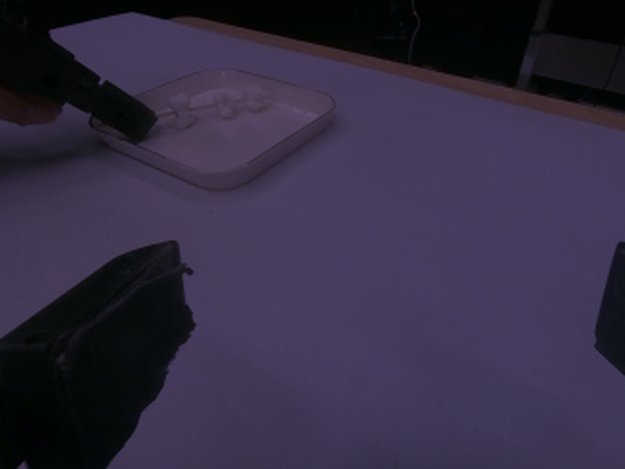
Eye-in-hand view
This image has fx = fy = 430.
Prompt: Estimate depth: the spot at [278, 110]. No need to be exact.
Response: 15 inches

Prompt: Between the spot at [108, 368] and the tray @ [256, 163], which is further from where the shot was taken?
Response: the tray @ [256, 163]

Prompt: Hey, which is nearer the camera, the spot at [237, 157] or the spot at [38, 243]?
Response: the spot at [38, 243]

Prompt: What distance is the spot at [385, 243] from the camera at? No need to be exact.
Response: 10 inches

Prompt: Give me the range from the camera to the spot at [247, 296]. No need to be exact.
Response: 8 inches

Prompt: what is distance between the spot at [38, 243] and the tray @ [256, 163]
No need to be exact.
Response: 5 inches

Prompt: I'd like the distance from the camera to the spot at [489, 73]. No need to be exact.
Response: 65 inches

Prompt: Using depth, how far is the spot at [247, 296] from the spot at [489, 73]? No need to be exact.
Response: 69 inches

